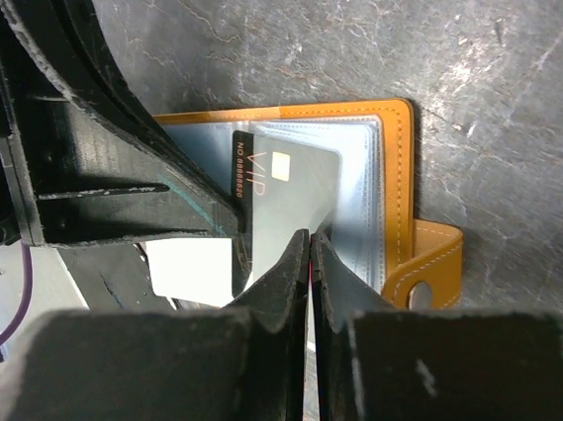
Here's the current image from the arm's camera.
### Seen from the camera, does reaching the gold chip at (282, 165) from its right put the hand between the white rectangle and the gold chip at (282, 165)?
no

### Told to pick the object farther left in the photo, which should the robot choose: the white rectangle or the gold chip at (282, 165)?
the white rectangle

